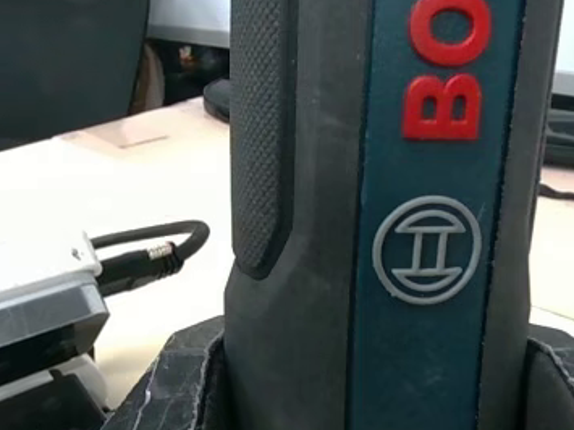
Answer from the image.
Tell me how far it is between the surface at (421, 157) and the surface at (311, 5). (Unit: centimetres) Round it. Approximately 2 cm.
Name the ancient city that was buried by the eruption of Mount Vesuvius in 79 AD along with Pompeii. Herculaneum was buried along with Pompeii.
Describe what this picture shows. A dark grey and teal object with raised red letters and a round grey emblem is held up close between dark gripper fingers, with a pale table, a black cable and some equipment behind it.
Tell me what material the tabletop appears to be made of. Smooth laminate or wood
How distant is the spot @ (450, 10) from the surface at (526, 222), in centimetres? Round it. Approximately 2 cm.
